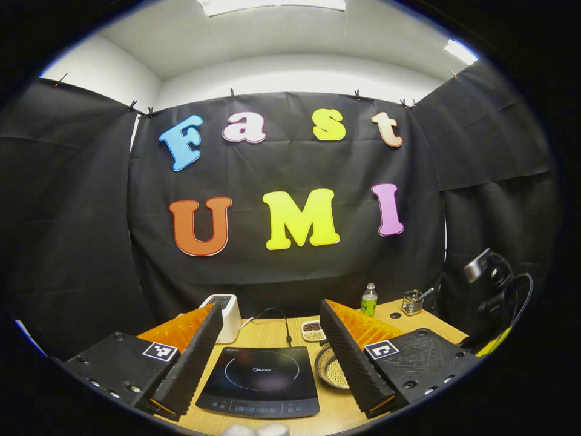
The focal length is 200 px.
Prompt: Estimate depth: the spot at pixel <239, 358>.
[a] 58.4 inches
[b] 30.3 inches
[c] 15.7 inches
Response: [c] 15.7 inches

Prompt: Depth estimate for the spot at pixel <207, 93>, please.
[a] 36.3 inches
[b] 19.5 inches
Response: [a] 36.3 inches

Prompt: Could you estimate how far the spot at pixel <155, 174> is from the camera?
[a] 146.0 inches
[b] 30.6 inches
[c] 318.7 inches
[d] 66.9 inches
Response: [b] 30.6 inches

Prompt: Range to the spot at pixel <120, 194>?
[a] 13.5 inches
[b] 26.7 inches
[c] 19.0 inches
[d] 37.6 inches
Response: [b] 26.7 inches

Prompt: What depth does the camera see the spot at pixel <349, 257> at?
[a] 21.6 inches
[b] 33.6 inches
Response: [b] 33.6 inches

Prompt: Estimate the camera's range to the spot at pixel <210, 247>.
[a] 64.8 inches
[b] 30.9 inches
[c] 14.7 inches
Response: [b] 30.9 inches

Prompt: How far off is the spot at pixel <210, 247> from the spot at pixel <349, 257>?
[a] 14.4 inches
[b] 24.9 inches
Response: [b] 24.9 inches

